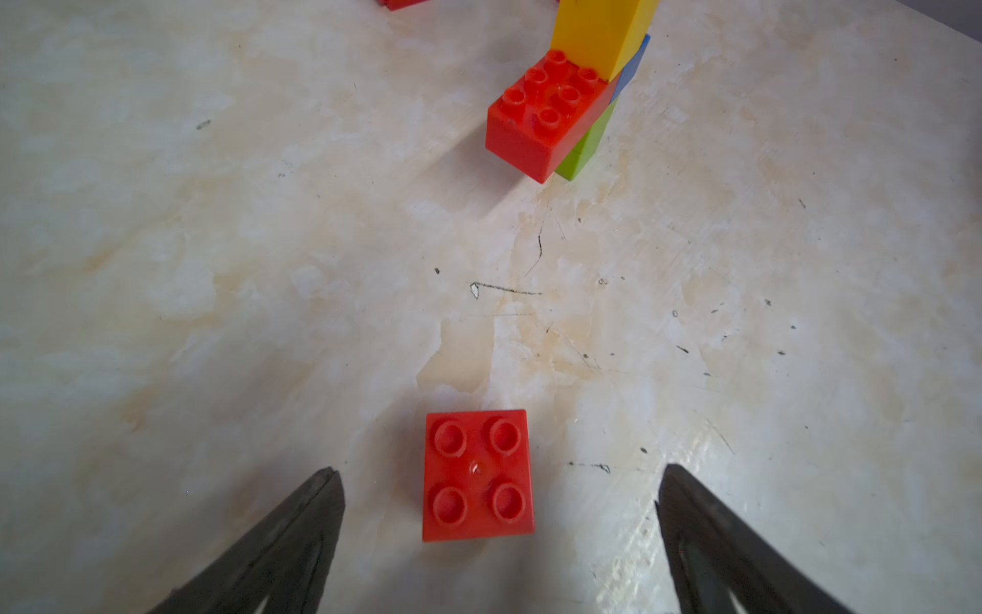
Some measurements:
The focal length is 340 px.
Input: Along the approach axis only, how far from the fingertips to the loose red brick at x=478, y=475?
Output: Looks like 0.006 m.
